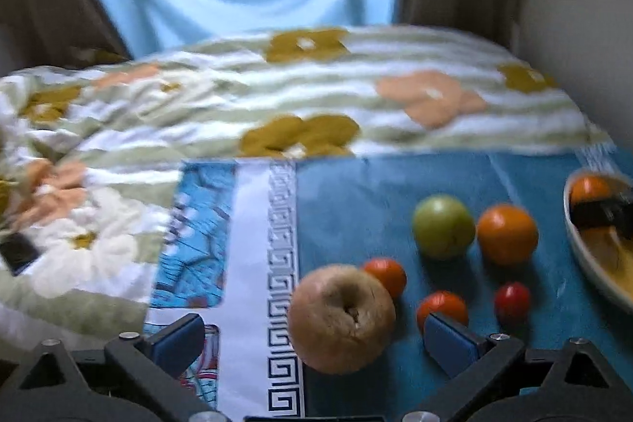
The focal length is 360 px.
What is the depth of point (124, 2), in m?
1.157
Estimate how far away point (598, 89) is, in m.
0.836
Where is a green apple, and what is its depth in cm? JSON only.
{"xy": [443, 226], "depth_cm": 27.7}
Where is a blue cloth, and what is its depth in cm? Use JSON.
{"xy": [360, 200], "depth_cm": 35.5}
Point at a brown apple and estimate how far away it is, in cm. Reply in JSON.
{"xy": [341, 318], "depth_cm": 21.0}
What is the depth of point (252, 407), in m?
0.230
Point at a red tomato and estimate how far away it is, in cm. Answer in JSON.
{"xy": [511, 300], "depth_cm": 25.0}
